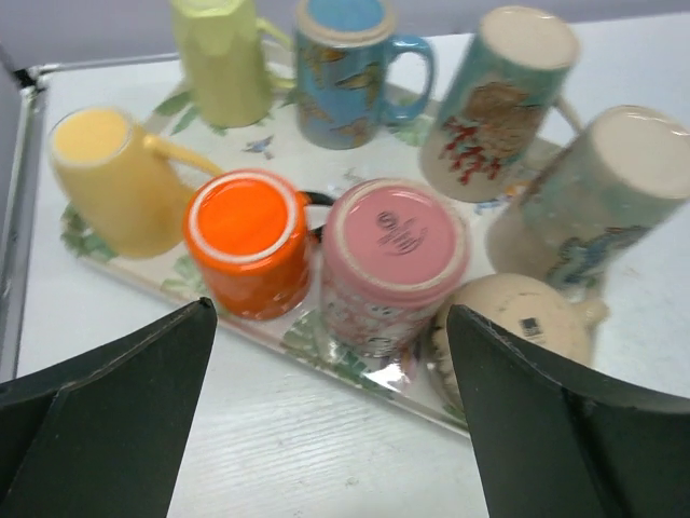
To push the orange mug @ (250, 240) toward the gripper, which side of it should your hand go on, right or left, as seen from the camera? left
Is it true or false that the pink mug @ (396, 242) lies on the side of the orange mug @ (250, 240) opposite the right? false
